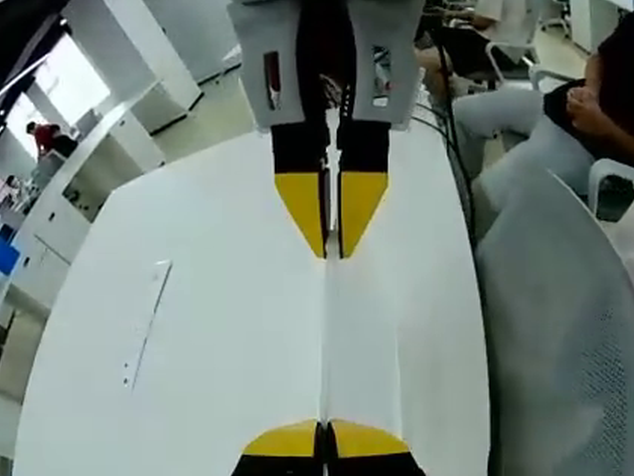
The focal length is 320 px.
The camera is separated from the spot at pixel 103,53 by 283.2 cm.
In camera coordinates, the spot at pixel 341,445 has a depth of 8.4 cm.
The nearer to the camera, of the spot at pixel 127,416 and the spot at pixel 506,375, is the spot at pixel 506,375.
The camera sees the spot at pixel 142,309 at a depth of 58.6 cm.
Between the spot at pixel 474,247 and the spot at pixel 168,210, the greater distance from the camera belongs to the spot at pixel 168,210.
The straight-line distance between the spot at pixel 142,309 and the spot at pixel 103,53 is 407.5 cm.
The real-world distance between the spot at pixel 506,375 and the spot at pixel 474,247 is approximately 19.3 cm.
